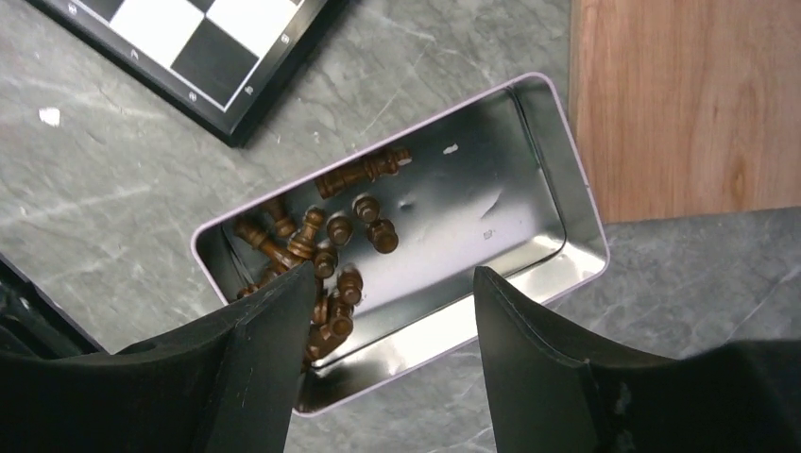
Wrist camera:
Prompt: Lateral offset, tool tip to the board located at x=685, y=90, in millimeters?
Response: It's 173 mm right.

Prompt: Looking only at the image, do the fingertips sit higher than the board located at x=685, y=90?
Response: No.

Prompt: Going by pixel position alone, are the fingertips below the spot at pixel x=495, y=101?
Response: Yes.

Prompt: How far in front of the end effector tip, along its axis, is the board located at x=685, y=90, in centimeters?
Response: I'd say 13.9 cm.

